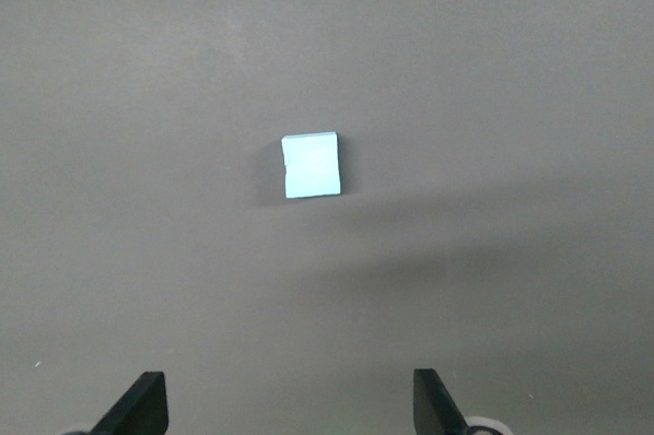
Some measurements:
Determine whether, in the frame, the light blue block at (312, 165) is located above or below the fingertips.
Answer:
In the frame, the light blue block at (312, 165) is above the fingertips.
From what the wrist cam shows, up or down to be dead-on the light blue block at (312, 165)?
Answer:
Up, in its own frame.
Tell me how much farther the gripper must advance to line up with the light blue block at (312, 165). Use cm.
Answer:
Around 30.1 centimetres forward.
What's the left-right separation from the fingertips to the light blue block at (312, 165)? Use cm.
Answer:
0.3 centimetres to the right, approximately.
